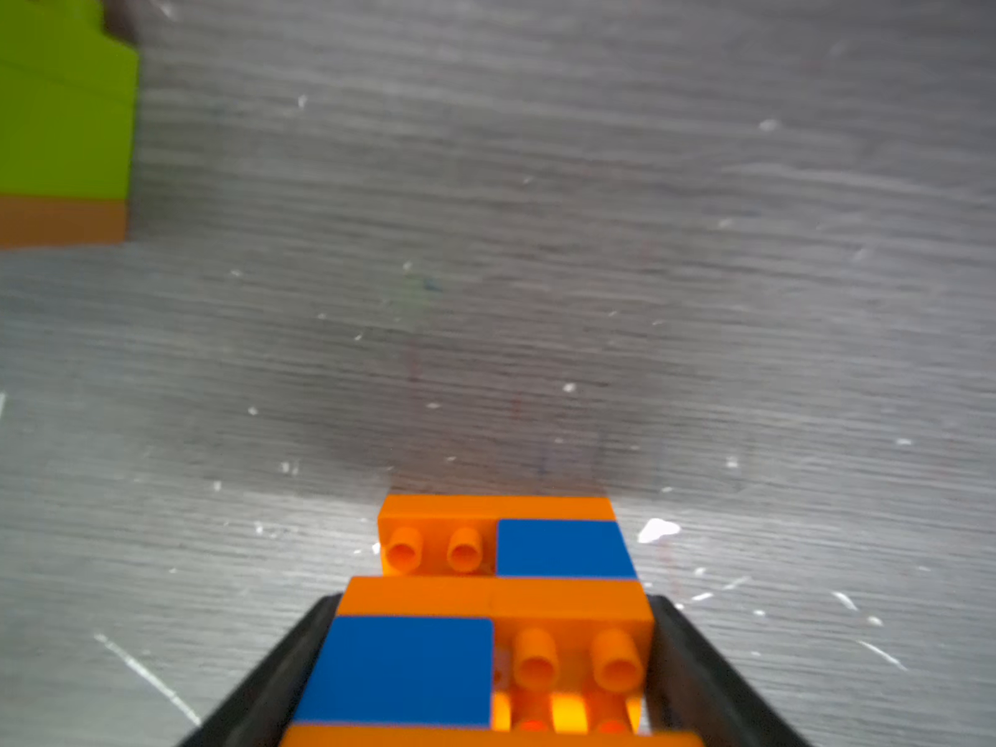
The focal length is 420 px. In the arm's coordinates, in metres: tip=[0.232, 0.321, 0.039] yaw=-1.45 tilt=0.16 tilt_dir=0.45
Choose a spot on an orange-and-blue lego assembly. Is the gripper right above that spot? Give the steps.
Orange-and-blue lego assembly: at (507, 642)
Where the gripper would land: (509, 614)
Error right in the image ≈ 0.000 m
Error up in the image ≈ 0.004 m
Image right, in the arm's axes = (cos(yaw), sin(yaw)) = (cos(-1.45), sin(-1.45)) = (0.121, -0.993)
Image up, in the arm's axes = (-sin(yaw), cos(yaw)) = (0.993, 0.121)
Move = error right × image right + error up × image up = 0.000 × (0.121, -0.993) + 0.004 × (0.993, 0.121) = (0.004, 0.000) m
Goal = tip + move = (0.232, 0.321) + (0.004, 0.000) = (0.236, 0.321) m
Distance to move = √(0.004² + 0.000²) = 0.004 m
Lined up (within 0.02 m)? 0.004 < 0.02, so yes
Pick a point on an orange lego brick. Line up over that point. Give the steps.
Orange lego brick: at (437, 533)
Where the gripper would land: (509, 614)
Error right in the image ≈ -0.019 m
Error up in the image ≈ 0.007 m
Image right, in the arm's axes = (cos(yaw), sin(yaw)) = (cos(-1.45), sin(-1.45)) = (0.121, -0.993)
Image up, in the arm's axes = (-sin(yaw), cos(yaw)) = (0.993, 0.121)
Move = error right × image right + error up × image up = -0.019 × (0.121, -0.993) + 0.007 × (0.993, 0.121) = (0.005, 0.020) m
Goal = tip + move = (0.232, 0.321) + (0.005, 0.020) = (0.237, 0.341) m
Distance to move = √(0.005² + 0.020²) = 0.021 m
Lined up already (within 0.02 m)? 0.021 ≥ 0.02, so no
